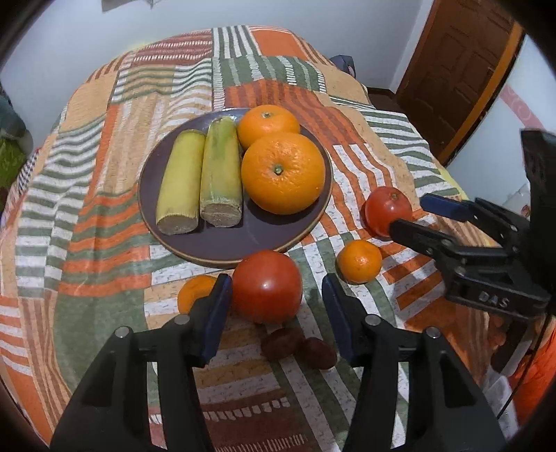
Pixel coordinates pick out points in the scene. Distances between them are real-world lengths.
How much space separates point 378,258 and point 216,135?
17.7 cm

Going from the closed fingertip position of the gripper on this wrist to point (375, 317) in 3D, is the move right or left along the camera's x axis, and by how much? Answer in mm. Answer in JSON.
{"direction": "right", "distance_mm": 39}

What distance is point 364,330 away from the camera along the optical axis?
0.071m

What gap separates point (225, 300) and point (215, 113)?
0.750ft

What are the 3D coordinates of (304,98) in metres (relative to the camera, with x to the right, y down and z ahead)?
(0.045, -0.219, 0.324)

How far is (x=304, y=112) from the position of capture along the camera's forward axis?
0.276 meters

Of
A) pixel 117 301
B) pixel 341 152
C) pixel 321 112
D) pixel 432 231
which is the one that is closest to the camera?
pixel 432 231

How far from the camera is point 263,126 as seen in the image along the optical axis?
18.2cm

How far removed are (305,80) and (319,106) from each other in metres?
0.078

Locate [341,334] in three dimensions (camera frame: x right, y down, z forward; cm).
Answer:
(2.6, 4.6, 7.8)

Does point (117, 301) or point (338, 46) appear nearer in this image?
point (117, 301)

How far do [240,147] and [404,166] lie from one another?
0.199m

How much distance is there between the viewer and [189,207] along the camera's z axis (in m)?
0.152

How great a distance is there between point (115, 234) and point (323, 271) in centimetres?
19.8

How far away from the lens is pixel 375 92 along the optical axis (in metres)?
1.635

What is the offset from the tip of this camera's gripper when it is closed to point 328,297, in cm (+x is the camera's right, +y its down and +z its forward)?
(2.6, 0.3, -2.8)

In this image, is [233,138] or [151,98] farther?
[151,98]

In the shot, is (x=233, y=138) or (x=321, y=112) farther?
(x=321, y=112)

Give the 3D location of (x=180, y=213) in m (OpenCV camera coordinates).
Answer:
(-0.073, -0.008, 0.146)

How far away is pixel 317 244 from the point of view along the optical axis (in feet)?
0.569

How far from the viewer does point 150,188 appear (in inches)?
7.01

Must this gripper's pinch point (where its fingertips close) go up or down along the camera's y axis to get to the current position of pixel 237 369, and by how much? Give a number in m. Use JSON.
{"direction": "down", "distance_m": 0.061}

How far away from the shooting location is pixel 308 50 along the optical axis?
1.352ft

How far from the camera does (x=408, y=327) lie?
5.45 inches

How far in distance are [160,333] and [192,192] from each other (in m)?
0.118

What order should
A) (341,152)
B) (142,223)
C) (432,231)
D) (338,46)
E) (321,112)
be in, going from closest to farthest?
(432,231) < (142,223) < (341,152) < (321,112) < (338,46)

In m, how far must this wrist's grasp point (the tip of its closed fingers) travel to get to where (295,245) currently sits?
0.048
